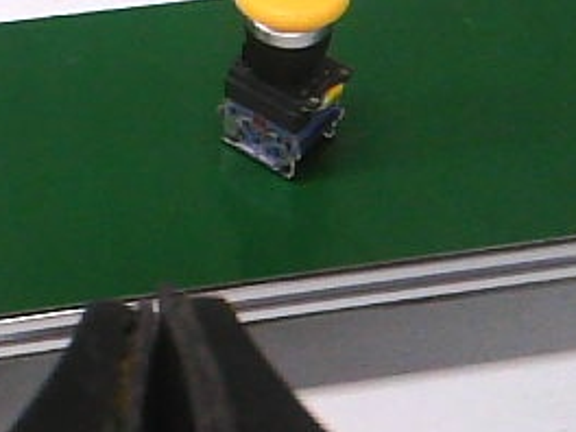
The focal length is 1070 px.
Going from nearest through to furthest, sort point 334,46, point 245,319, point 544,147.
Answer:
point 245,319
point 544,147
point 334,46

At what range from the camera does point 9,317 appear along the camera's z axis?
1.126ft

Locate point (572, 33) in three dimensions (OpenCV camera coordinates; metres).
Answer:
(0.114, -0.074, 0.448)

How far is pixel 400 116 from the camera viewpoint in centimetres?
41.1

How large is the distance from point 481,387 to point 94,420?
0.347 meters

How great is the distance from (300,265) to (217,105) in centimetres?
8.0

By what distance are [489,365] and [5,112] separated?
0.209 meters

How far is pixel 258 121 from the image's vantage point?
0.367 metres

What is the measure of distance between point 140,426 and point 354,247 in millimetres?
277

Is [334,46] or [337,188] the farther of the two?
[334,46]

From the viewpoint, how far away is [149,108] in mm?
405

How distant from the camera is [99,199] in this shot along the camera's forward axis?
14.77 inches

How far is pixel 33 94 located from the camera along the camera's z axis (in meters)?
0.406

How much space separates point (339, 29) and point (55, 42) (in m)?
0.117

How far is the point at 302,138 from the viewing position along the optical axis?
0.368 metres

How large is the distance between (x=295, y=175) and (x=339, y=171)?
0.016 meters

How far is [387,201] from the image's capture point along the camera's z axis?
38.3 cm

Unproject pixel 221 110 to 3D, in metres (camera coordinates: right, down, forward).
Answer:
(-0.025, -0.040, 0.406)

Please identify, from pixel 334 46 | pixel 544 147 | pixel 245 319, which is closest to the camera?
pixel 245 319

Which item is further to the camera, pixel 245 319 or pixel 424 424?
pixel 424 424

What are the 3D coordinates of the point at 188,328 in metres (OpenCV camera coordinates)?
(-0.010, 0.012, 0.112)

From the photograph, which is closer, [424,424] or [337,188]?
[337,188]

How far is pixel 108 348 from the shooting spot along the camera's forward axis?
106 mm
